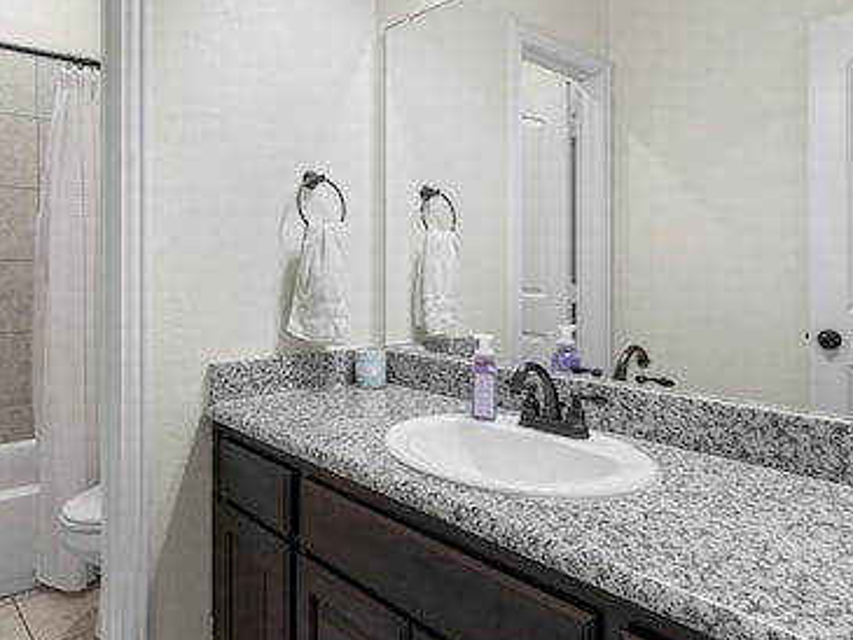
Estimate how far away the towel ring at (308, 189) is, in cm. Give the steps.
Edge pixels: (307, 170), (307, 228)
True size ≈ 16.7 cm
Size in pixels = 228 - 170 = 58 px
Focal length ≈ 630 px
Depth = focal length × true size / size in pixels = 630 × 16.7 / 58 = 181.4 cm
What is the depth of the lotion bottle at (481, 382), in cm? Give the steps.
Edge pixels: (486, 334), (483, 421)
True size ≈ 19.8 cm
Size in pixels = √((486 - 483)² + (421 - 334)²) = 87 px
Depth = focal length × true size / size in pixels = 630 × 19.8 / 87 = 143.4 cm
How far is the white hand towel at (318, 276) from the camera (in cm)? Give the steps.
Edge pixels: (318, 222), (318, 346)
True size ≈ 33.5 cm
Size in pixels = 346 - 222 = 124 px
Depth = focal length × true size / size in pixels = 630 × 33.5 / 124 = 170.2 cm
